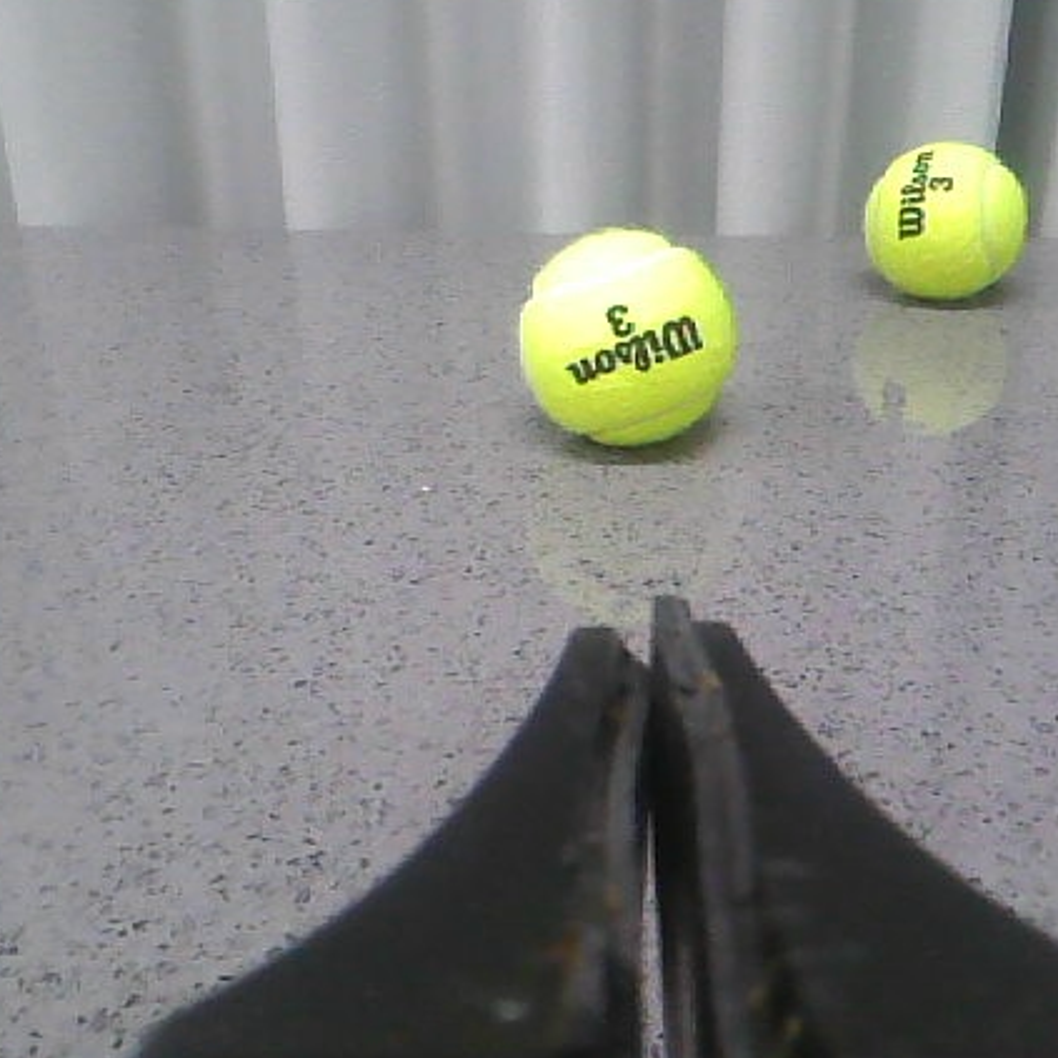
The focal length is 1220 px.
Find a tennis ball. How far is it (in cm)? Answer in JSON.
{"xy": [629, 326], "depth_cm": 36.0}
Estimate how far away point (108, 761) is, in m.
0.248
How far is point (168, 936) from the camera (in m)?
0.206
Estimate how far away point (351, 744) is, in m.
0.253
